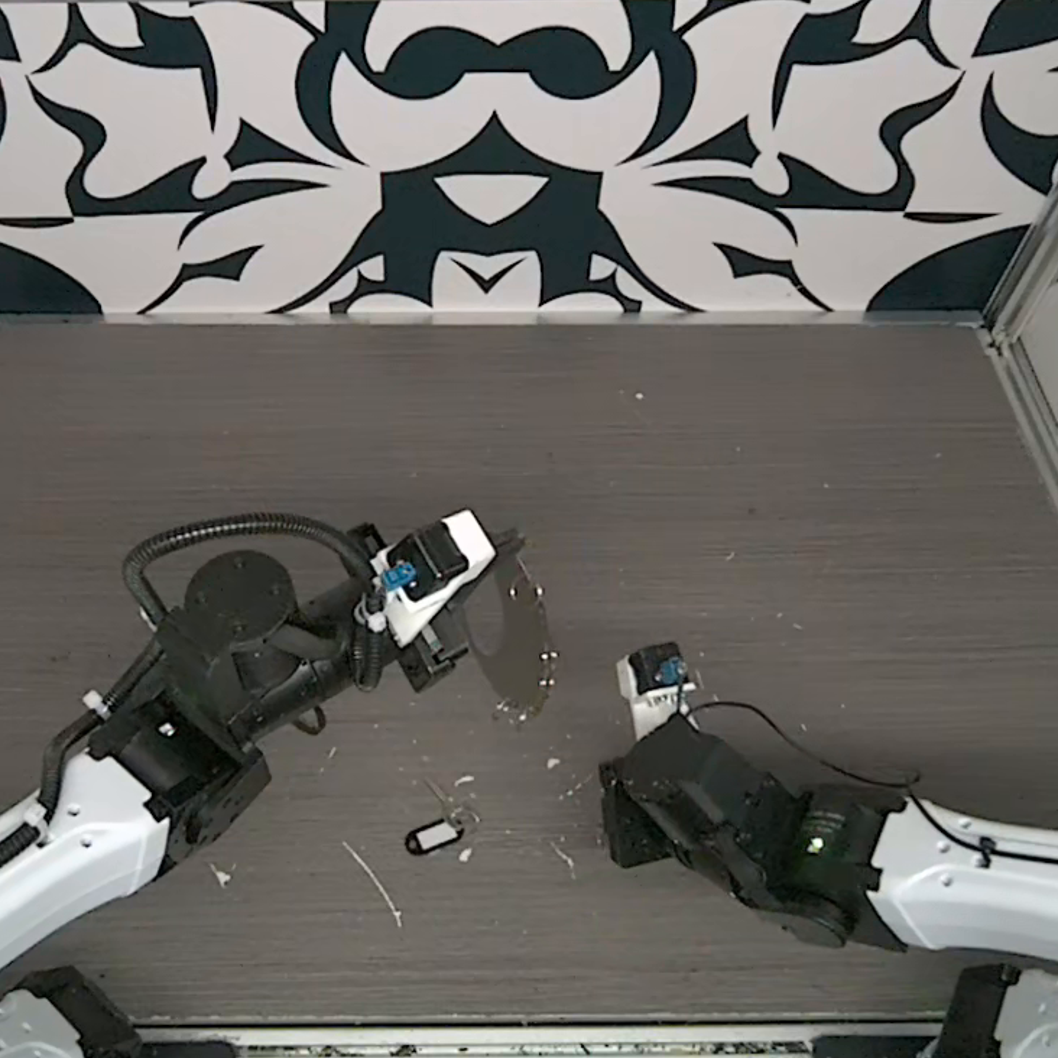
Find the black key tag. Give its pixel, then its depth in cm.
(429, 836), 87.5 cm
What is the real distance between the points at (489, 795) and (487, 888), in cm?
7.2
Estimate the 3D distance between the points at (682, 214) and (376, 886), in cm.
74.8
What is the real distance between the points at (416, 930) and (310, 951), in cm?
8.2
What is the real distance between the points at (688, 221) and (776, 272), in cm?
13.9
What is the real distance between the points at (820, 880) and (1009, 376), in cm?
86.4
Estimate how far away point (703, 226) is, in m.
1.198
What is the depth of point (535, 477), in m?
1.117
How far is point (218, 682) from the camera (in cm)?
55.9
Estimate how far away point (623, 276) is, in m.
1.249
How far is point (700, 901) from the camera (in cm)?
86.0
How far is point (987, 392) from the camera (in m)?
1.218
